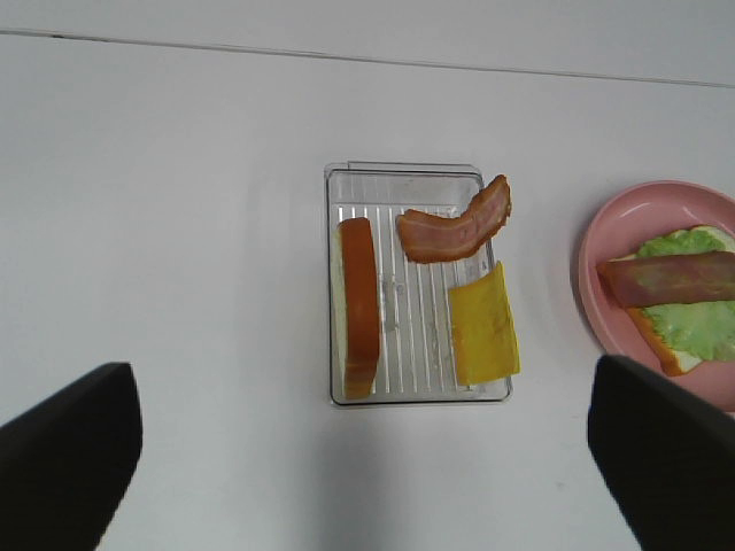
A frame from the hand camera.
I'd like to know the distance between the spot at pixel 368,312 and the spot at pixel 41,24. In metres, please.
My estimate is 0.434 m.
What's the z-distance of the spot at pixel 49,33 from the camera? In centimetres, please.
Close to 52.8 cm.
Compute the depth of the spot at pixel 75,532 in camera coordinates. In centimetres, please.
9.6 cm, roughly.
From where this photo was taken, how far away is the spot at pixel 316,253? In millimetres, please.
I'd say 483 mm.
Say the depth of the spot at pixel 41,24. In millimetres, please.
I'd say 529 mm.
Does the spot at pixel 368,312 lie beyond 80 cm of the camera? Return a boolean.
false
